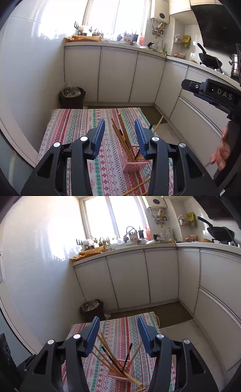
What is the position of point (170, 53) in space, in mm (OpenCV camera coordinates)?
(808, -741, 1220)

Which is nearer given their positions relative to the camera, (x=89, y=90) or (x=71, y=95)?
(x=71, y=95)

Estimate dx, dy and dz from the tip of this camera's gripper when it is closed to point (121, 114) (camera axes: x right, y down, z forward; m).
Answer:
(0.006, 0.062, 0.455)

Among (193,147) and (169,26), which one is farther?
(169,26)

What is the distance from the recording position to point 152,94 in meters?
1.225

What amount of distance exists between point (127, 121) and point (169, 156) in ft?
1.565

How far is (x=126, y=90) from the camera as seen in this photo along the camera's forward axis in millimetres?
1112

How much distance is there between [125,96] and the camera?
1.151 meters

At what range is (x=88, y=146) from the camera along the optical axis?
2.82 inches

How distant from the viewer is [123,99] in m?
1.168

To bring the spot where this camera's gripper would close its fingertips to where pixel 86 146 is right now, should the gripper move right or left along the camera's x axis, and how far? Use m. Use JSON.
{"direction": "left", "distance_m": 0.030}

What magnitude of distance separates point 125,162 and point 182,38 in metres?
1.698

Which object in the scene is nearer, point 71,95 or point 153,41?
point 71,95

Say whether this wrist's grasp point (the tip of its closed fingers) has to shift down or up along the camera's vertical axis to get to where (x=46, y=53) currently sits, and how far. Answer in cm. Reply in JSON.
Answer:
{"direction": "up", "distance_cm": 34.4}

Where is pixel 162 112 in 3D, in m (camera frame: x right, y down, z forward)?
(0.564, 0.186, 1.153)

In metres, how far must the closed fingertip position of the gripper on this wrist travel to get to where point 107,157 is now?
0.282

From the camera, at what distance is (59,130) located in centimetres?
37.8

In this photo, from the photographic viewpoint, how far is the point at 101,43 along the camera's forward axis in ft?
2.589

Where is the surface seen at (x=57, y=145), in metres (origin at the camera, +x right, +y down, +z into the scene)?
(-0.056, 0.042, 0.061)

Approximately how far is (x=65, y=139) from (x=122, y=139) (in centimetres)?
28.7

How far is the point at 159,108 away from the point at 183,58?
3.087ft

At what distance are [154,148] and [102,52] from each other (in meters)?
0.951

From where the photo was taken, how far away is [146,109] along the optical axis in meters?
1.250

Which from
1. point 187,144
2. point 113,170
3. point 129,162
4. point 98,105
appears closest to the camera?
point 129,162

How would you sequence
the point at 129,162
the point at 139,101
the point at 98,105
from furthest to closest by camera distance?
the point at 139,101
the point at 98,105
the point at 129,162

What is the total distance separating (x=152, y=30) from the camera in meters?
1.245

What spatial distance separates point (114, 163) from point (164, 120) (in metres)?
0.984
